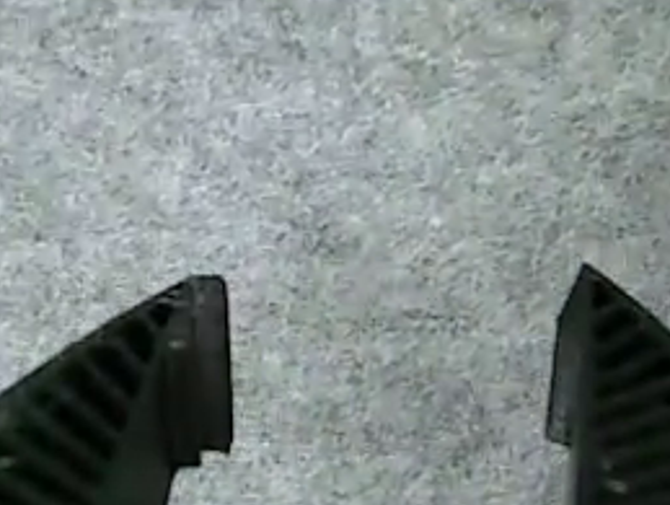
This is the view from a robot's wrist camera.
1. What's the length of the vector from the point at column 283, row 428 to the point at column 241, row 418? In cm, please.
About 0.8 centimetres, straight-line.
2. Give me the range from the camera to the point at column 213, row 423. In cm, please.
Looks like 12.5 centimetres.
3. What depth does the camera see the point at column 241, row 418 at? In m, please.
Its depth is about 0.217 metres.
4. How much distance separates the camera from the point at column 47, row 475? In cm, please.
I'd estimate 9.9 centimetres.
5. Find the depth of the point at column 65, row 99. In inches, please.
It's roughly 7.1 inches from the lens.
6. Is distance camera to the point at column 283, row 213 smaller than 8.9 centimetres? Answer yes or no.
No.
